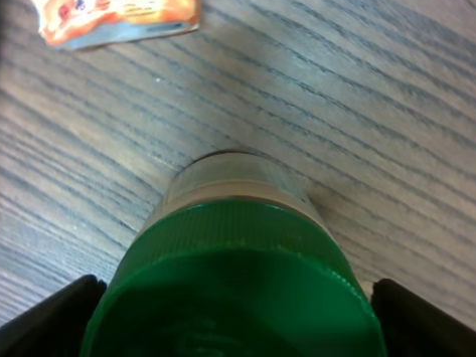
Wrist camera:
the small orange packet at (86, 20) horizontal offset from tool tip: 5 centimetres left
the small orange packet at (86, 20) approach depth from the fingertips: 4 centimetres
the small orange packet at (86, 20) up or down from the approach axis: up
